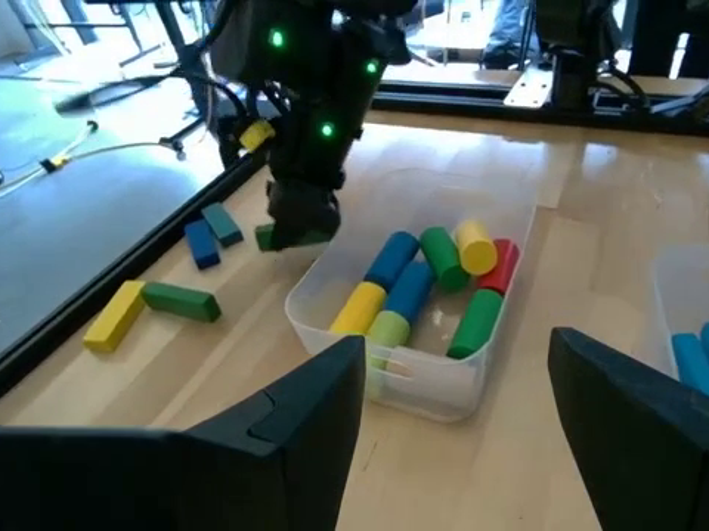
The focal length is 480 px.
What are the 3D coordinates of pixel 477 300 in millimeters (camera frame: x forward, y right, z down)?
(365, 96, 27)

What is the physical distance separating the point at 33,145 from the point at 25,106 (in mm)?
742

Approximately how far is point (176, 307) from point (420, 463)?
0.876 feet

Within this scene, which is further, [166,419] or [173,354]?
[173,354]

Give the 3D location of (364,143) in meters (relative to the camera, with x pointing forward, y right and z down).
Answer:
(0.665, 0.015, -0.169)

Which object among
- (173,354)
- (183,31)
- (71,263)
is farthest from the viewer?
(183,31)

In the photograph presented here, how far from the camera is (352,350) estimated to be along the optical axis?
0.090m

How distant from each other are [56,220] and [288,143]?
2.514m

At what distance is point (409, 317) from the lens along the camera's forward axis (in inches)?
14.75

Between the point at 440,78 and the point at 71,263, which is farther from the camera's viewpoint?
the point at 71,263

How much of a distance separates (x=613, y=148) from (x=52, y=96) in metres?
4.290

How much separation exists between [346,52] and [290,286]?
21.7cm

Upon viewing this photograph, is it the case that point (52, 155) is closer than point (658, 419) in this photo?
No

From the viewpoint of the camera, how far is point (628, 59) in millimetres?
851

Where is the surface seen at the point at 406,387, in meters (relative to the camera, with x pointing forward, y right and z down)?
(0.327, 0.037, 0.084)

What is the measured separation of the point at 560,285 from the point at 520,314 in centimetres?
5.2

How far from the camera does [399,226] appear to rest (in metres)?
0.504

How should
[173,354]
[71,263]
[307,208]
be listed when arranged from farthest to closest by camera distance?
[71,263] → [173,354] → [307,208]

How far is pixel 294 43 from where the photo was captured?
1.102ft

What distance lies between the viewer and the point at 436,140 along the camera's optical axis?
0.641 m

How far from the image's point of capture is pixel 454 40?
308.6cm

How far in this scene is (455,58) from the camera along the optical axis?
3.090 meters

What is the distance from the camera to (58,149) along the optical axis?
10.276 feet
